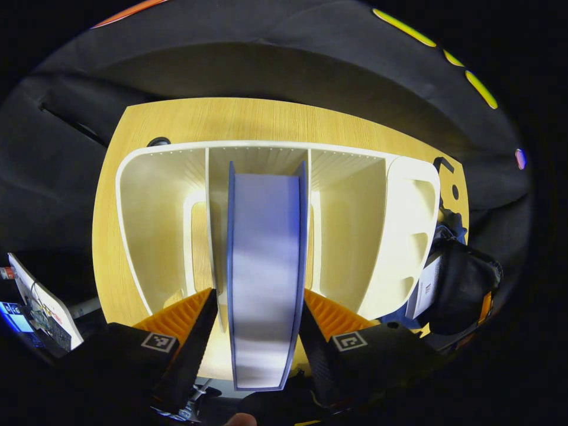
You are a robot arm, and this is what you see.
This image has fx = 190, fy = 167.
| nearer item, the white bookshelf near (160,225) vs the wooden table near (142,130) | white bookshelf |
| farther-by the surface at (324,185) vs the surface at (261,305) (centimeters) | 17.0 |
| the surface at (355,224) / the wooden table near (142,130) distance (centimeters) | 41.0 |
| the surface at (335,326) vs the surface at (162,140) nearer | surface at (335,326) |
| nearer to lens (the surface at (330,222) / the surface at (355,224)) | surface at (355,224) |
